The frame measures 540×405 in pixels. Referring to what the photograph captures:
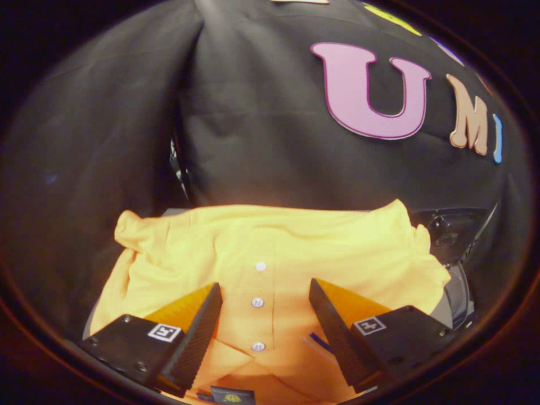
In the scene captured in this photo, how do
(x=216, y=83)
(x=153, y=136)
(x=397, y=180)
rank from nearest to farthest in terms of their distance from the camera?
(x=153, y=136), (x=216, y=83), (x=397, y=180)

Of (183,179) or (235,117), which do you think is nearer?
(235,117)

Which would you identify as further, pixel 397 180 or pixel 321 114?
pixel 397 180

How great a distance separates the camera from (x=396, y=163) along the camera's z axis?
394 mm

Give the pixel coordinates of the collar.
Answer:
(240, 371)

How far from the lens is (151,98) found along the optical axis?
0.687ft

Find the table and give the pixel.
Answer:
(175,212)

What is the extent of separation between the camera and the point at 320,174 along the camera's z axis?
1.485 ft

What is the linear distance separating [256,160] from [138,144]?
10.97 inches

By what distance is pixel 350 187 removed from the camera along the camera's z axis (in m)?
0.462

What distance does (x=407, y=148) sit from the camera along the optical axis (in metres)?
0.359

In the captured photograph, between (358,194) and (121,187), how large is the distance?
535 millimetres

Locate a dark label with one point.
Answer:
(232,396)

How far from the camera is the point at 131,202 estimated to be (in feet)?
0.762

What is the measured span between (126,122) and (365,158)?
502 mm

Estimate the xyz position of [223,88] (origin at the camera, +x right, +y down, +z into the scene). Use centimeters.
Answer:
(-10.2, -29.7, 33.0)

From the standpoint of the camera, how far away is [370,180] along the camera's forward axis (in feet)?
1.441

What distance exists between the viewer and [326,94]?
326 mm

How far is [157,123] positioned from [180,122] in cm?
13.0

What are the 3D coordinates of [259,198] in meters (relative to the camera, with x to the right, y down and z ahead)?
(-0.030, -0.014, 0.507)

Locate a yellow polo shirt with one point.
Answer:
[274,253]
